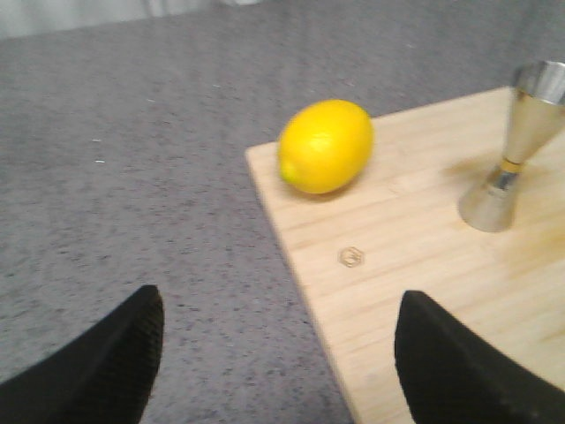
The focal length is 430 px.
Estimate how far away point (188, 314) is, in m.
0.291
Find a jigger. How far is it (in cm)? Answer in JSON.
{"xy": [516, 149], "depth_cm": 27.5}
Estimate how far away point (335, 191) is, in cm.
34.4
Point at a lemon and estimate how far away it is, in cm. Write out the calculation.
Position in the image: (326, 146)
Opposite edges: (277, 147), (372, 147)
Apparent size = 372 - 277 = 95 px
Physical size ≈ 7.1 cm
Depth = focal length * physical size / apparent size = 430 * 7.1 / 95 = 32.1 cm
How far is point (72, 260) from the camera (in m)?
0.321
